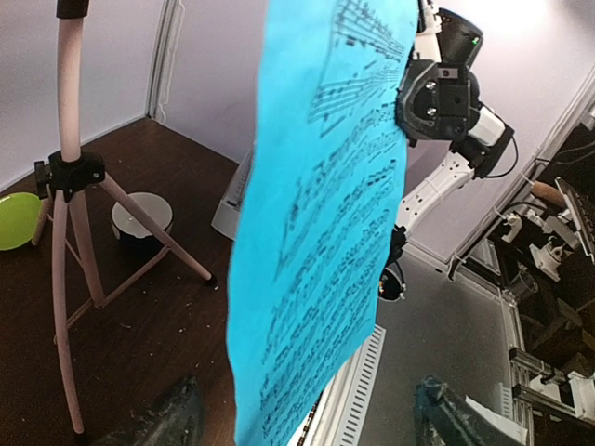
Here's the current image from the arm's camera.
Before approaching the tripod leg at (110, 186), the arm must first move 19.8 centimeters to the left and 1.8 centimeters up.
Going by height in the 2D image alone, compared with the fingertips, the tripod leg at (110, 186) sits higher.
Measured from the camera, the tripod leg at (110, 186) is 26.8 centimeters away.
